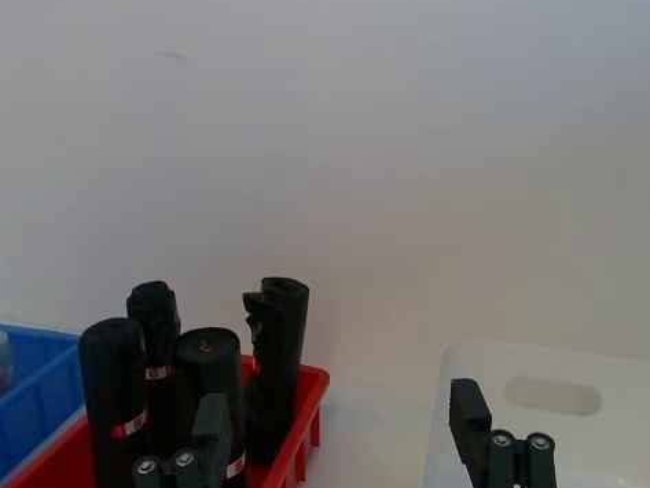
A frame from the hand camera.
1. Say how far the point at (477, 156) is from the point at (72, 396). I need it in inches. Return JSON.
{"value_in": 18.2}
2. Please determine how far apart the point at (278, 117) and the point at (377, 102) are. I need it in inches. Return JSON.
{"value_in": 4.0}
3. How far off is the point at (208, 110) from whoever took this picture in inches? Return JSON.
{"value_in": 22.3}
